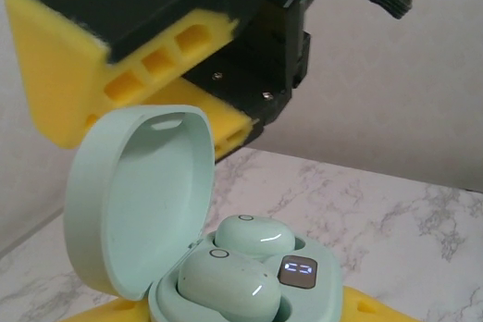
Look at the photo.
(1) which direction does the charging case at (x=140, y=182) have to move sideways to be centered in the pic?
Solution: right
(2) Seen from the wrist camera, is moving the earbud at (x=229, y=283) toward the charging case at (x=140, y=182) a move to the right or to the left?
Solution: left
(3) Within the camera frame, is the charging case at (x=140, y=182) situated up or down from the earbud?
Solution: up
